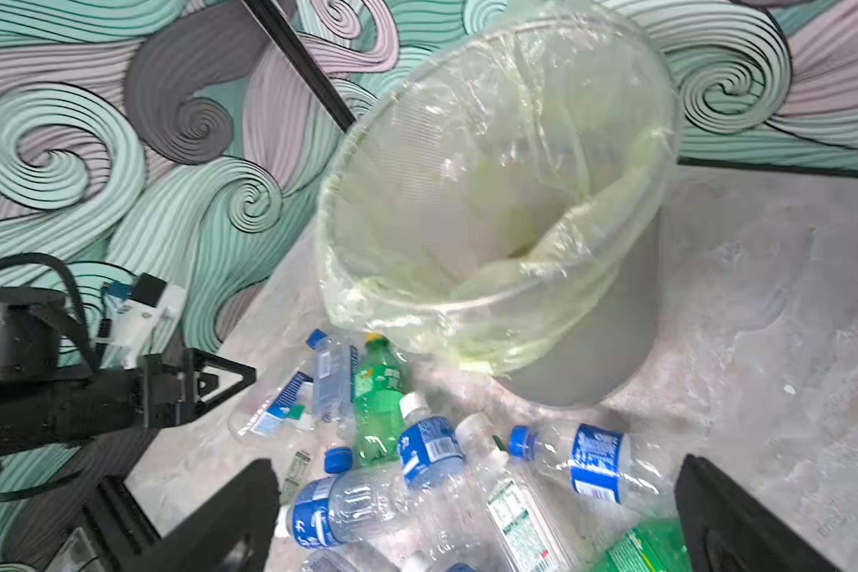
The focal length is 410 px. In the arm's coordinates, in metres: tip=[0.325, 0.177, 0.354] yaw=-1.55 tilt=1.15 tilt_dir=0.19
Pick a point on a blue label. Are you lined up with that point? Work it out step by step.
Blue label: at (596, 444)
Spot straight below the gripper: (605, 549)
Offset right in the image ≈ 0.009 m (measured in the arm's xy plane; from this camera angle, the point appears left of the landing spot)
Offset up in the image ≈ 0.073 m
Image right, in the arm's axes = (cos(yaw), sin(yaw)) = (cos(-1.55), sin(-1.55)) = (0.021, -1.000)
Image up, in the arm's axes = (-sin(yaw), cos(yaw)) = (1.000, 0.021)
Move = offset right · image right + offset up · image up = 0.009 · (0.021, -1.000) + 0.073 · (1.000, 0.021) = (0.073, -0.007) m
Target = tip + move = (0.325, 0.177) + (0.073, -0.007) = (0.398, 0.170) m
Length of the move = √(0.073² + (-0.007)²) = 0.073 m
Lined up (within 0.02 m)? 0.073 ≥ 0.02, so no
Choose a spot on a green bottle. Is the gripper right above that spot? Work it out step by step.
Green bottle: at (381, 369)
Spot straight below the gripper: (605, 549)
Offset right in the image ≈ -0.233 m
Offset up in the image ≈ 0.178 m
Image right, in the arm's axes = (cos(yaw), sin(yaw)) = (cos(-1.55), sin(-1.55)) = (0.021, -1.000)
Image up, in the arm's axes = (-sin(yaw), cos(yaw)) = (1.000, 0.021)
Move = offset right · image right + offset up · image up = -0.233 · (0.021, -1.000) + 0.178 · (1.000, 0.021) = (0.173, 0.237) m
Target = tip + move = (0.325, 0.177) + (0.173, 0.237) = (0.498, 0.414) m
Length of the move = √(0.173² + 0.237²) = 0.293 m
Lined up (within 0.02 m)? 0.293 ≥ 0.02, so no
